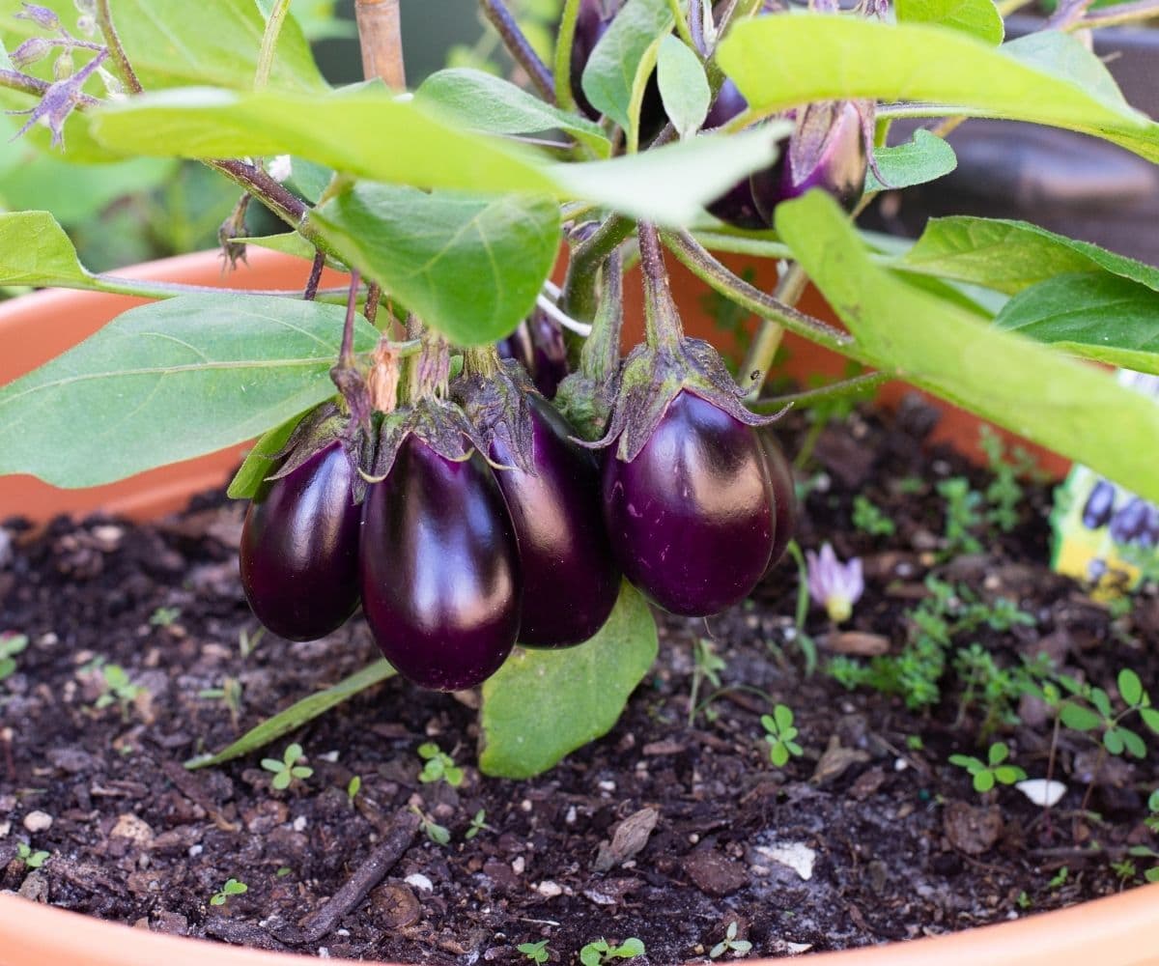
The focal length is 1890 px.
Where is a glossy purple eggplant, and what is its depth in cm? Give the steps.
Location: (439, 568)
Edge pixels: (421, 440), (453, 689)
Size in the image = sqrt((453 - 421)^2 + (689 - 440)^2) = 251 px
True size ≈ 7.4 cm
Distance = focal length * true size / size in the image = 1890 * 7.4 / 251 = 55.7 cm
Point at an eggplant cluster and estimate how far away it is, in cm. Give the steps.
Location: (509, 527)
Edge pixels: (240, 555), (792, 496)
Size in the image = sqrt((792 - 240)^2 + (555 - 496)^2) = 555 px
True size ≈ 16.8 cm
Distance = focal length * true size / size in the image = 1890 * 16.8 / 555 = 57.2 cm
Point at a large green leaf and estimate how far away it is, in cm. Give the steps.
Location: (427, 150)
Edge pixels: (98, 113), (765, 163)
Size in the image = sqrt((765 - 98)^2 + (163 - 113)^2) = 669 px
True size ≈ 15.0 cm
Distance = focal length * true size / size in the image = 1890 * 15.0 / 669 = 42.4 cm
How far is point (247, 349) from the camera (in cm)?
57.5
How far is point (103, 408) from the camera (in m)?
0.562
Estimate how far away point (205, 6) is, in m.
0.657
